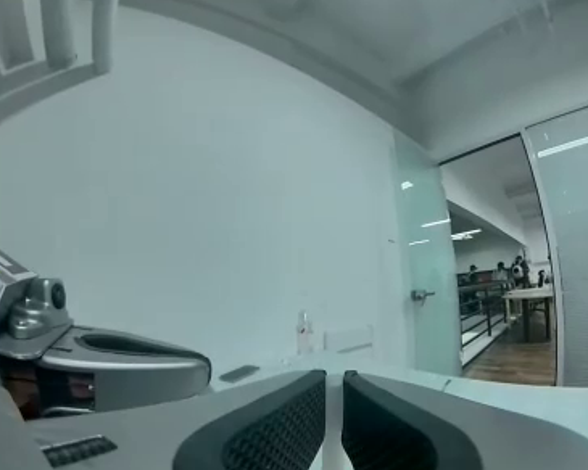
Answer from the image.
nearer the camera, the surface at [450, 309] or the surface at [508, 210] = The surface at [450, 309]
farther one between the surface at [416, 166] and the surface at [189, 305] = The surface at [416, 166]
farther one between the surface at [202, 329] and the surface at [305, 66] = The surface at [305, 66]
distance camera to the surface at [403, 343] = 1.4 m
